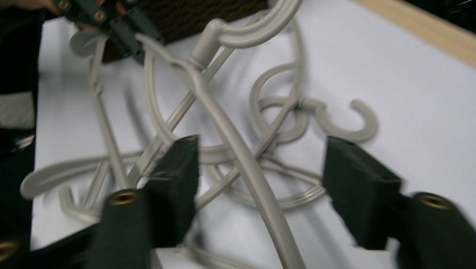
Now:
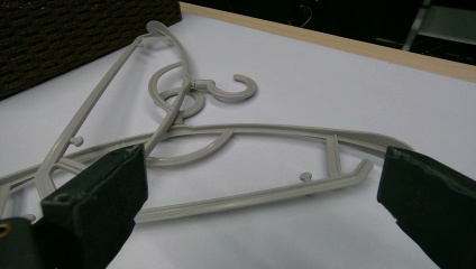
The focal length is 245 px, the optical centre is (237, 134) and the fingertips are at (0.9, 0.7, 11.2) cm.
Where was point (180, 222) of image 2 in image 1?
out of view
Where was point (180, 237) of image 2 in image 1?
out of view
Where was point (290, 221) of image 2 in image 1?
out of view
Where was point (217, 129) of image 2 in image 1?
[310, 176]
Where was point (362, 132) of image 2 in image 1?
out of view
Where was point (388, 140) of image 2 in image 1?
out of view
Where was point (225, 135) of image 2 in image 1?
[319, 187]
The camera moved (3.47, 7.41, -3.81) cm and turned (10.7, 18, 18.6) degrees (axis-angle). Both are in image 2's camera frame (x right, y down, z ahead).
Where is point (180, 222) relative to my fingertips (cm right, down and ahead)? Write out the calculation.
In image 1: out of view, so can't triangulate
Depth by eye ≈ 19.8 cm
Right of the camera = (x - centre x) · depth / focal length = (180 - 237) · 19.8 / 245 = -4.6 cm
Down from the camera = (y - centre y) · depth / focal length = (222 - 134) · 19.8 / 245 = 7.1 cm
Offset = (right, down, depth) - fingertips = (-4.6, 7.1, 19.8) - (0.9, 0.7, 11.2) = (-5.5, 6.4, 8.6) cm
Is that point where the fingertips would close? no
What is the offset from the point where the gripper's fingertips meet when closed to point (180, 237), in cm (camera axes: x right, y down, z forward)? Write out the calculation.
In image 1: out of view, so can't triangulate
Depth by eye ≈ 19.0 cm
Right of the camera = (x - centre x) · depth / focal length = (180 - 237) · 19.0 / 245 = -4.4 cm
Down from the camera = (y - centre y) · depth / focal length = (237 - 134) · 19.0 / 245 = 8.0 cm
Offset = (right, down, depth) - fingertips = (-4.4, 8.0, 19.0) - (0.9, 0.7, 11.2) = (-5.3, 7.3, 7.8) cm
Is that point where the fingertips would close? no
